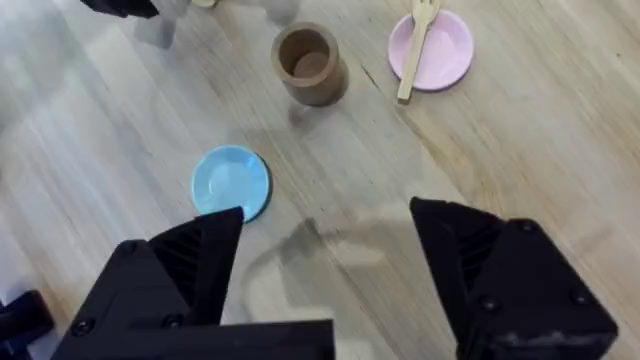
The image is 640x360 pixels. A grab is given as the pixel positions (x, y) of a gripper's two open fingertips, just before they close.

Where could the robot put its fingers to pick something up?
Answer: [[270, 84], [349, 51]]

